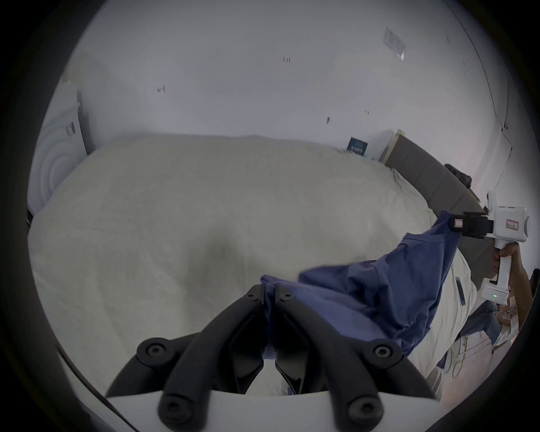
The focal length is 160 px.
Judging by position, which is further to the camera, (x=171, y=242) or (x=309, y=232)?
(x=309, y=232)

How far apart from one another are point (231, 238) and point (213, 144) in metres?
0.539

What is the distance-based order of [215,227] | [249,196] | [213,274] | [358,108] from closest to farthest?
[213,274], [215,227], [249,196], [358,108]

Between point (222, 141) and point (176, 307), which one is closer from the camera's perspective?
point (176, 307)

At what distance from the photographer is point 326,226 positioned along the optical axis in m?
0.409

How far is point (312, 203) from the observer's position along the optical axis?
0.464 metres

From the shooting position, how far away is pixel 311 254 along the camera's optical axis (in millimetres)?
340

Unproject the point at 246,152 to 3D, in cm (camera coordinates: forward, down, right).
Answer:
(63.9, -27.2, -10.3)

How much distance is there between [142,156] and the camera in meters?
0.496

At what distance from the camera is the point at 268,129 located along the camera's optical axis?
2.720 feet

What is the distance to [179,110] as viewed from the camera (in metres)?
0.645

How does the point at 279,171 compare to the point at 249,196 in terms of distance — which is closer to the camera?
the point at 249,196

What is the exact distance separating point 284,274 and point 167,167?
515 mm

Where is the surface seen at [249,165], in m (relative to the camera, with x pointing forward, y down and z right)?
(0.559, -0.186, -0.077)

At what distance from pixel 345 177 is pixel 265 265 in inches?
21.84

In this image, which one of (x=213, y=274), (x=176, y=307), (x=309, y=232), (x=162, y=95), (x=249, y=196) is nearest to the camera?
(x=176, y=307)

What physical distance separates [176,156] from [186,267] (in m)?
0.477

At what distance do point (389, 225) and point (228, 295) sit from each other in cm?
56.4

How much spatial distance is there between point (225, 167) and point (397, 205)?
76.2 cm

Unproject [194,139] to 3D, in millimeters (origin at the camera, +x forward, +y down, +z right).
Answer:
(697, -398, -392)

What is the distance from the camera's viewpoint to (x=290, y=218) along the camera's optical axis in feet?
1.324

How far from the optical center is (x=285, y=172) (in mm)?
567

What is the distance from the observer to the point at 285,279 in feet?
0.948
